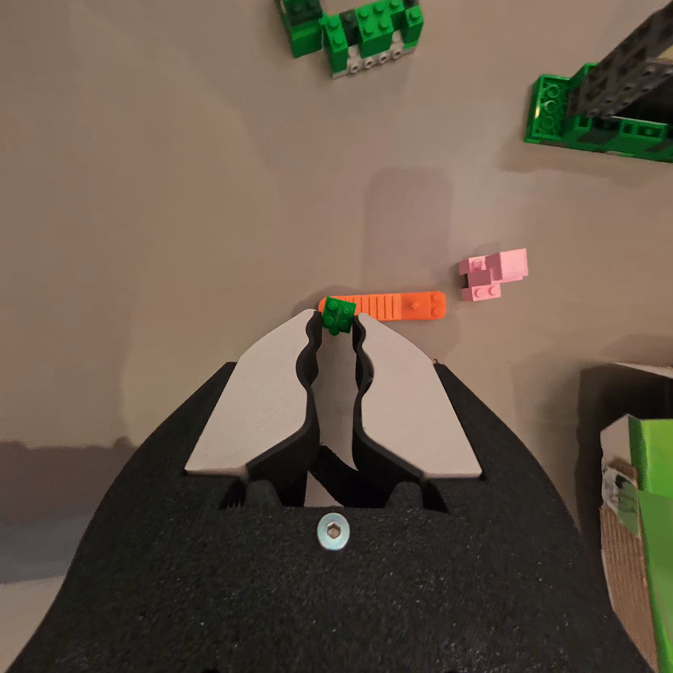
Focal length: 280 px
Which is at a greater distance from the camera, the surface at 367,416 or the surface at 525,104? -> the surface at 525,104
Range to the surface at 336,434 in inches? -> 7.0 in
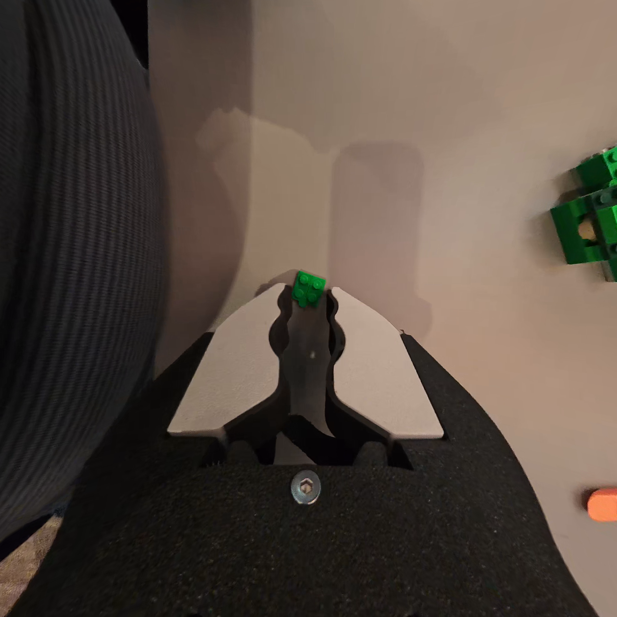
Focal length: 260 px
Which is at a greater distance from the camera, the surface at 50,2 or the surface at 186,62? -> the surface at 186,62
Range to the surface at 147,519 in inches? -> 1.8 in
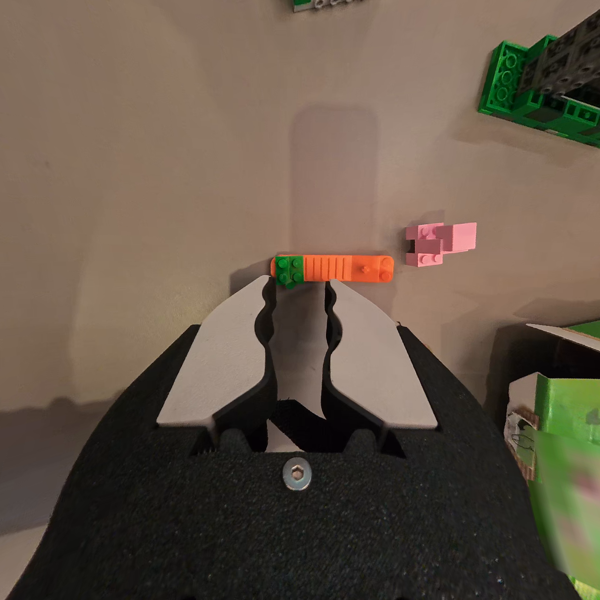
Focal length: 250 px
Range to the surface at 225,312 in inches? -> 3.9 in
